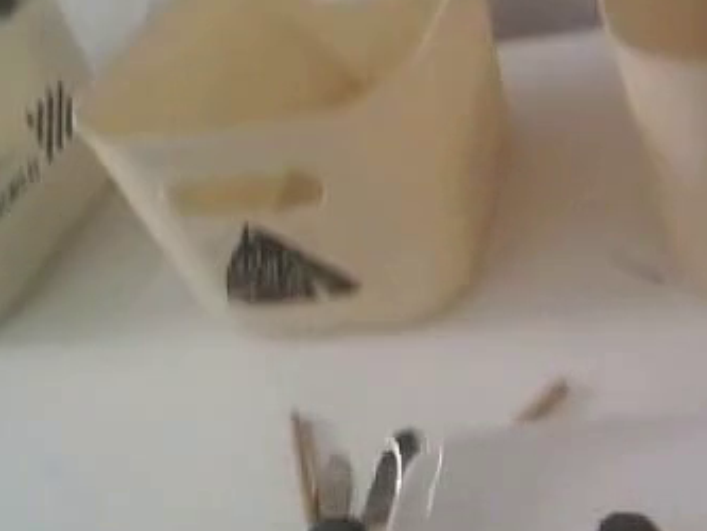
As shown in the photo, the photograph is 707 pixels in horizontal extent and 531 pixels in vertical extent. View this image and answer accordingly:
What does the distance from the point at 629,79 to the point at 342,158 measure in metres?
0.124

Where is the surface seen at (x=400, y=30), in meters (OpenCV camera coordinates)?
(0.030, -0.150, 0.677)

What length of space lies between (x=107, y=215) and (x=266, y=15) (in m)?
0.170

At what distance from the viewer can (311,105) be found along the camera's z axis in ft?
2.348

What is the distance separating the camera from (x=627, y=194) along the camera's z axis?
1.875 feet

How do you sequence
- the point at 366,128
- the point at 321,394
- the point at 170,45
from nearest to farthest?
the point at 366,128 → the point at 321,394 → the point at 170,45

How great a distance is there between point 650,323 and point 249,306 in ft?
0.661

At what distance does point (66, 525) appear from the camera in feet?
1.649

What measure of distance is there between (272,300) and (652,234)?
0.200 metres

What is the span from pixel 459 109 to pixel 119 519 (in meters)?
0.251

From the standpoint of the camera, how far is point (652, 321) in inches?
19.25

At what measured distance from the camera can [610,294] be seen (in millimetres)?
514

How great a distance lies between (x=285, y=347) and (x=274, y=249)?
2.98 inches

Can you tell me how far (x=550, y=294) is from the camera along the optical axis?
20.73 inches

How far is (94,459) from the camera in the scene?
533 millimetres

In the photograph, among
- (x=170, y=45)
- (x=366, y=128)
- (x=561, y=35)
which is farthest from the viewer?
(x=561, y=35)

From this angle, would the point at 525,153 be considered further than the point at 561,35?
No

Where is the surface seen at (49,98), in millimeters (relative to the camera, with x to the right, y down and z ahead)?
(-192, -106, 704)

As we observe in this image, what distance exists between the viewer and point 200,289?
1.775 feet

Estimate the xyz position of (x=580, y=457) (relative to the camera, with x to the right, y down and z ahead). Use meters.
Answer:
(0.096, 0.081, 0.433)

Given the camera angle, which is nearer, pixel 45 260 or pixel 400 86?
pixel 400 86

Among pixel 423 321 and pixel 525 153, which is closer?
pixel 423 321

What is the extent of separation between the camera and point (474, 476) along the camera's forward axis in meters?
0.445
